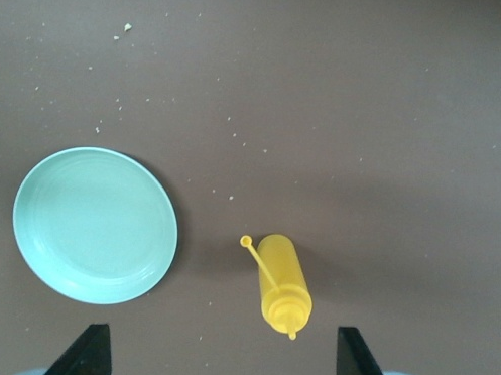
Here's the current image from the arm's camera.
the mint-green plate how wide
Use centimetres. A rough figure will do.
Approximately 20 cm
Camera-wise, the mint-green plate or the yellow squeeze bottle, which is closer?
The yellow squeeze bottle
